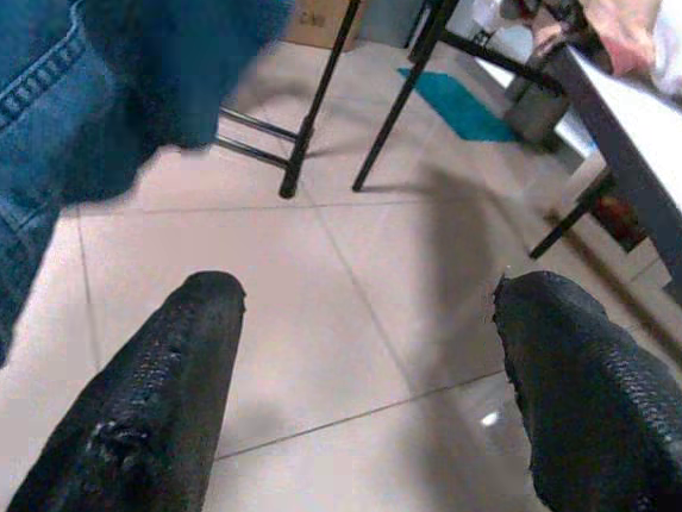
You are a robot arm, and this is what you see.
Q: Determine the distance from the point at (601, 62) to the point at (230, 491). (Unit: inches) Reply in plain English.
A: distance from the point at (601, 62) to the point at (230, 491) is roughly 28.7 inches
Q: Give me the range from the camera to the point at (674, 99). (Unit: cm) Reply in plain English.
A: Relative to the camera, the point at (674, 99) sits at a depth of 35.8 centimetres.
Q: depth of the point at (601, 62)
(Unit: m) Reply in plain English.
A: The depth of the point at (601, 62) is 0.349 metres.
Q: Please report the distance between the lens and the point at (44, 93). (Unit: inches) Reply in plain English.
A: In this image, the depth of the point at (44, 93) is roughly 5.5 inches.
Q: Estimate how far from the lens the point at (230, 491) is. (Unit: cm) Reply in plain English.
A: Measured from the camera, the point at (230, 491) is 74.3 centimetres away.
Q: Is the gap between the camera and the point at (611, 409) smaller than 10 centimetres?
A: Yes
